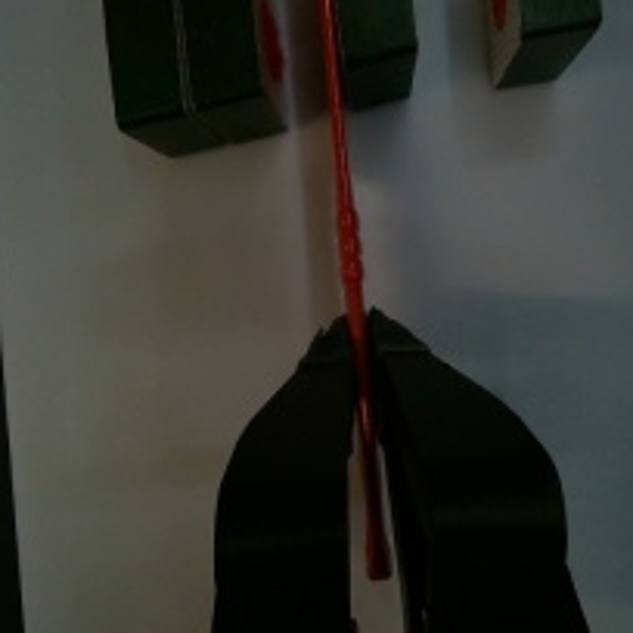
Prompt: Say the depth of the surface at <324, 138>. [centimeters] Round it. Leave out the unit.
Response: 16

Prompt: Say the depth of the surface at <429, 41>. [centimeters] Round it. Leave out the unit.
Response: 16

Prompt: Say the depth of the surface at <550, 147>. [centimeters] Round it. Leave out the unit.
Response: 15

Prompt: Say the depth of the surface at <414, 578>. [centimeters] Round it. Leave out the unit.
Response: 10

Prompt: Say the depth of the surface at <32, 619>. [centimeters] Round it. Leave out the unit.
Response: 19

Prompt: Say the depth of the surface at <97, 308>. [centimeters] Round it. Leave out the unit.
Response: 18

